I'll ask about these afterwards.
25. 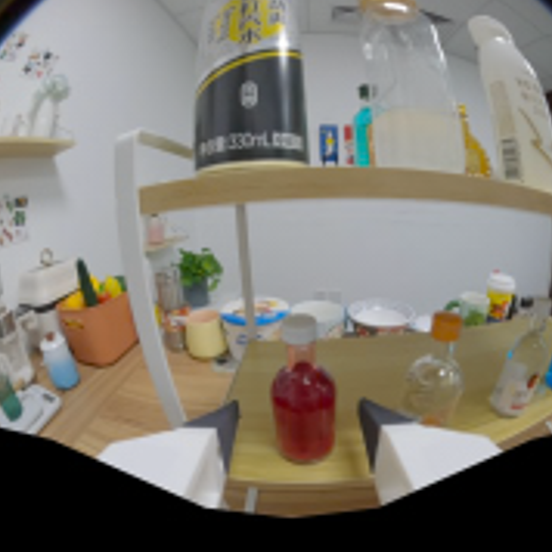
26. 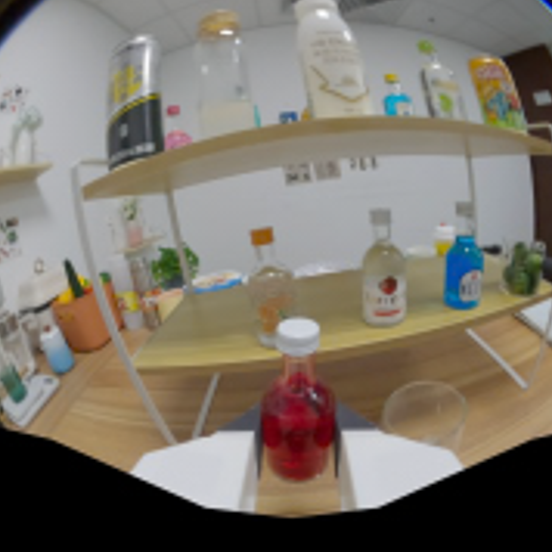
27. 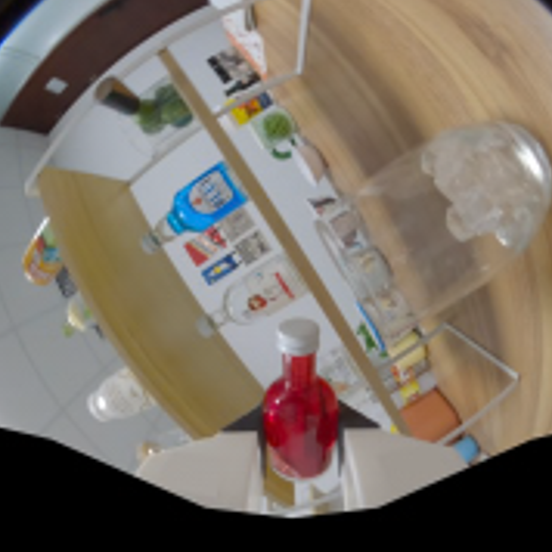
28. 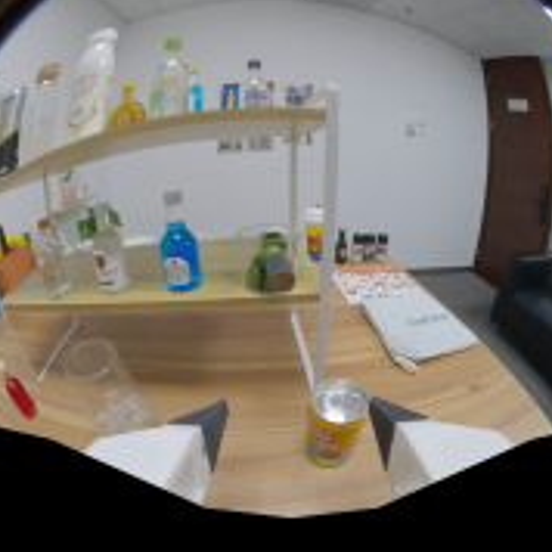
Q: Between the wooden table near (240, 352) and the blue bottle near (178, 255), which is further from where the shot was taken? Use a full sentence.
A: Between the blue bottle near (178, 255) and the wooden table near (240, 352), the object deeper in the scene is the wooden table.
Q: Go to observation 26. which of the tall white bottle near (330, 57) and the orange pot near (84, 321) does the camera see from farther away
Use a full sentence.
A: Of the tall white bottle near (330, 57) and the orange pot near (84, 321), the one with the larger depth is the orange pot.
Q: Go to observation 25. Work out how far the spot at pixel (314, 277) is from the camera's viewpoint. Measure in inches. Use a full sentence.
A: Along the camera's viewing axis, the spot at pixel (314, 277) is 77.9 inches out.
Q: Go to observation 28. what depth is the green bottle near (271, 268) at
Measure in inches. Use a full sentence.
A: The camera is separated from the green bottle near (271, 268) by 8.1 inches.
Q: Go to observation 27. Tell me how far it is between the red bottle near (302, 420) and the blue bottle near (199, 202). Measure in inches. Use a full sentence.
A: The Euclidean distance from the red bottle near (302, 420) to the blue bottle near (199, 202) measures 6.2 inches.
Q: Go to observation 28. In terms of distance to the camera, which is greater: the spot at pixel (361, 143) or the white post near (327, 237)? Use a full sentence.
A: Of the spot at pixel (361, 143) and the white post near (327, 237), the more distant from the viewpoint is the spot at pixel (361, 143).
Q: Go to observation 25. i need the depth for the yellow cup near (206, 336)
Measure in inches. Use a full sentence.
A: From where the picture was taken, the yellow cup near (206, 336) is about 21.6 inches away.
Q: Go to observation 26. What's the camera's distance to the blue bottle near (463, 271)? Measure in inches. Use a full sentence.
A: The estimated depth of the blue bottle near (463, 271) from the camera is 7.8 inches.
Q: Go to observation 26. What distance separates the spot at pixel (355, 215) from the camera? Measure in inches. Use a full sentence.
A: The estimated depth of the spot at pixel (355, 215) from the camera is 76.8 inches.
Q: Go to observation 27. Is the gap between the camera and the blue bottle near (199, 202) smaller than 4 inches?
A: no
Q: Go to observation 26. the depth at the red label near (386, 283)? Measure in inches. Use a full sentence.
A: The distance from the camera to the red label near (386, 283) is 8.0 inches.
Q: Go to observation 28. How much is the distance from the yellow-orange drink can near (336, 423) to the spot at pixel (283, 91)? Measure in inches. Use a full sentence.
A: The yellow-orange drink can near (336, 423) and the spot at pixel (283, 91) sit about 83.0 inches from each other.
